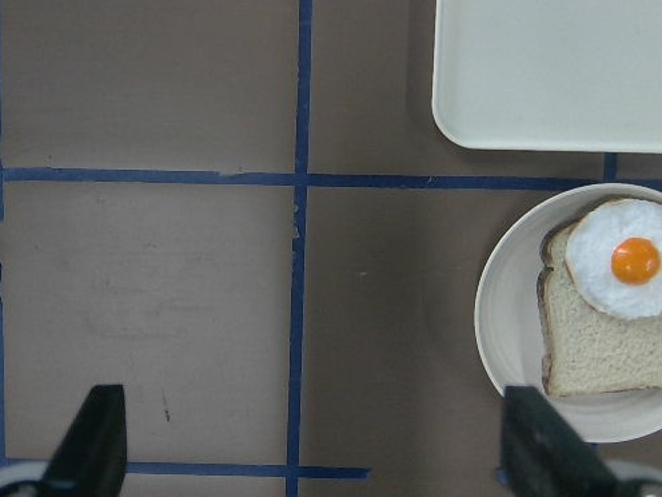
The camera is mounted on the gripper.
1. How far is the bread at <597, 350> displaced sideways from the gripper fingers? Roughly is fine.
24 centimetres right.
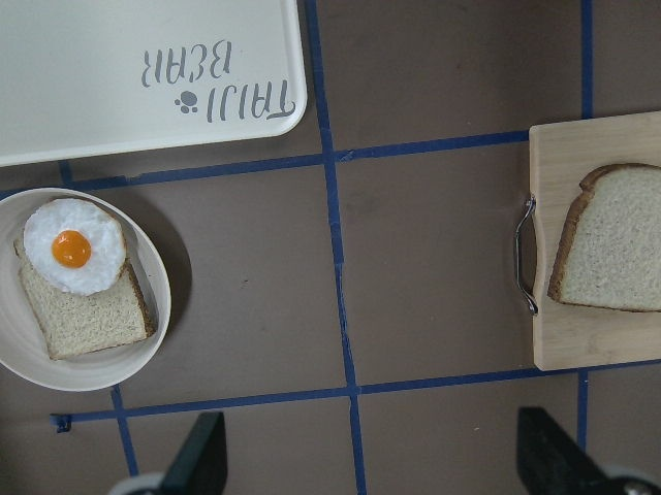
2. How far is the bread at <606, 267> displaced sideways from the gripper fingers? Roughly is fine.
24 centimetres right.
